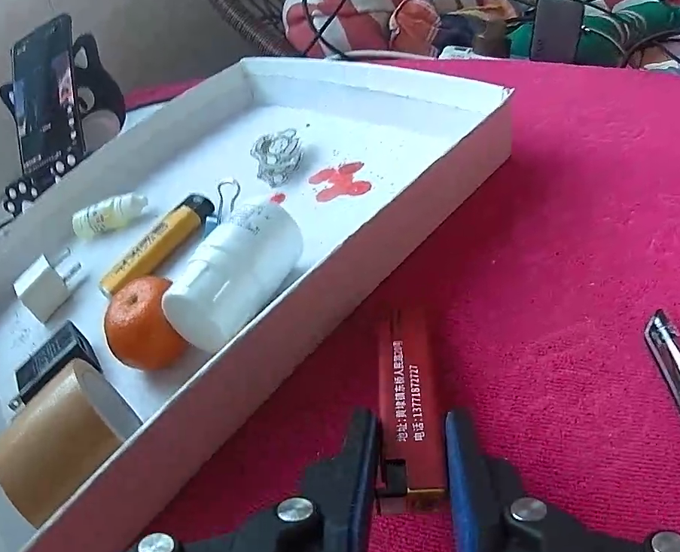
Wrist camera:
the spot at pixel (38,495)/the spot at pixel (370,114) farther from lens = the spot at pixel (370,114)
the spot at pixel (129,462)/the spot at pixel (362,194) farther from lens = the spot at pixel (362,194)
the spot at pixel (203,32)/the spot at pixel (547,436) farther from lens = the spot at pixel (203,32)
